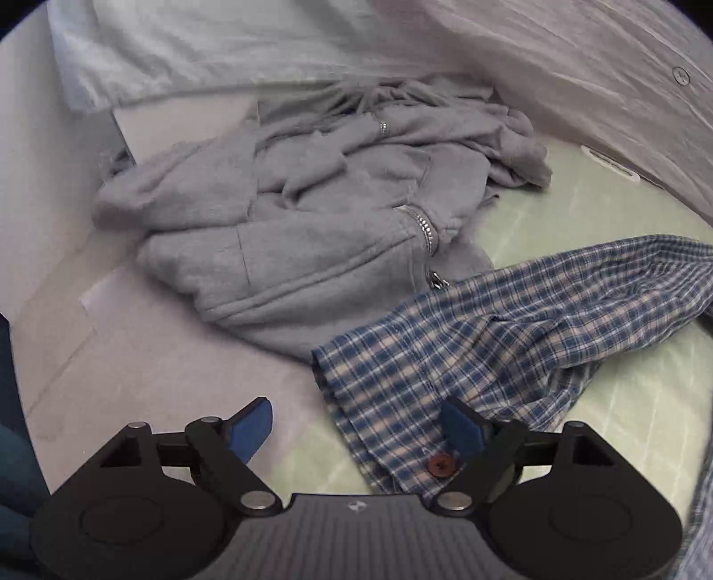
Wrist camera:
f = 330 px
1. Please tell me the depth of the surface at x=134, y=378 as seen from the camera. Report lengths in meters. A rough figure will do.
0.19 meters.
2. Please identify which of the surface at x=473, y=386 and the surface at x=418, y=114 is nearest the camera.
The surface at x=473, y=386.
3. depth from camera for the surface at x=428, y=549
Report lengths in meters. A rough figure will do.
0.05 meters.
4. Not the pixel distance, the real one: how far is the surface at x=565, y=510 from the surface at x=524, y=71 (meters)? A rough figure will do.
0.47 meters.
